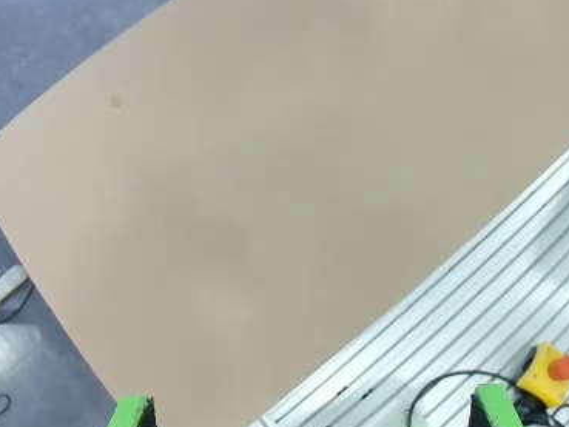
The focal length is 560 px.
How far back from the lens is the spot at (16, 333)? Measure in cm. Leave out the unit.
163.5
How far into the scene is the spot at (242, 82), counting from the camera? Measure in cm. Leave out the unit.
82.7
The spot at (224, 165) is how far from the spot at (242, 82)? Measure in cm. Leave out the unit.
13.5
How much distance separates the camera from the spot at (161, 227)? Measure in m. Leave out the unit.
0.775
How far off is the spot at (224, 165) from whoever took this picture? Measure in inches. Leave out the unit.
31.3
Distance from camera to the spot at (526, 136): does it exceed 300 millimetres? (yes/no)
yes
